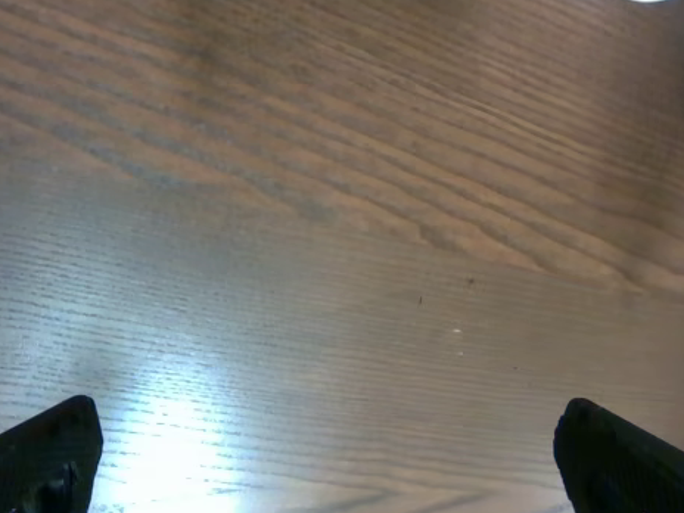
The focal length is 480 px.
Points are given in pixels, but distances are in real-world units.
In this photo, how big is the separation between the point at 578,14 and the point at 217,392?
0.326m

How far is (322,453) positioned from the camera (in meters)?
0.320

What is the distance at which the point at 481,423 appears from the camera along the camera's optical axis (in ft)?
1.168

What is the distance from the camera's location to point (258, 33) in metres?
0.250

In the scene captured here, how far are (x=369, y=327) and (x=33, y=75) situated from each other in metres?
0.229

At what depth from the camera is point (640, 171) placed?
1.142 feet

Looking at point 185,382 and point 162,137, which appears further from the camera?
point 185,382

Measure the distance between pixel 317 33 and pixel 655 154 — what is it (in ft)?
0.848

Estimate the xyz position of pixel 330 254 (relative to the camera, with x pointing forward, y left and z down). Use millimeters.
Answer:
(290, 7, -1)

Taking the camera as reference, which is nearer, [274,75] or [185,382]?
[274,75]

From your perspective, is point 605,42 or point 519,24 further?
point 605,42

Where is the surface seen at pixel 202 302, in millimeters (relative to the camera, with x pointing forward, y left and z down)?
(273, 80, 27)

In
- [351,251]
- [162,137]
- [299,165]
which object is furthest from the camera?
[351,251]

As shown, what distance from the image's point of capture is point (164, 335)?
0.270m

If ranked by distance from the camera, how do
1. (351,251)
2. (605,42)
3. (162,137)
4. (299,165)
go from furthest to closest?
(605,42)
(351,251)
(299,165)
(162,137)

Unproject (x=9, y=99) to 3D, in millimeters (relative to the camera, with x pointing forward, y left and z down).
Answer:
(222, 160, -75)

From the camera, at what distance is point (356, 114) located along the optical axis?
27.5cm

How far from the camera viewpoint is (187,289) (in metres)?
0.269

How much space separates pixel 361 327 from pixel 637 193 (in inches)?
8.87

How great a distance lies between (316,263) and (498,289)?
0.133 m

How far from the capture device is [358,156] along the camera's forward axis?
0.281m

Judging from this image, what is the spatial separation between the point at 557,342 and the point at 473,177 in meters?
0.147

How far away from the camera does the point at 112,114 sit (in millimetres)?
237
